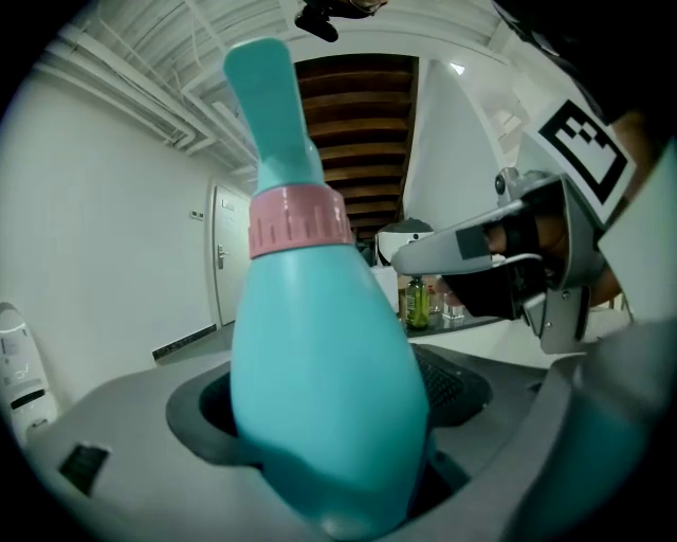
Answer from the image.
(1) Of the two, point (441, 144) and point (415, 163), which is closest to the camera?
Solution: Point (441, 144) is closest.
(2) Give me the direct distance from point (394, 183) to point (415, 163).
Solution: The distance is about 0.38 m.
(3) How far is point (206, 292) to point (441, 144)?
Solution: Roughly 3.00 m.
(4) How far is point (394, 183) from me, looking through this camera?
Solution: Roughly 1.93 m.
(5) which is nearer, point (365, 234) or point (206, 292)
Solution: That's point (206, 292).
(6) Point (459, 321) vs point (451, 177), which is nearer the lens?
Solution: Point (459, 321), I think.
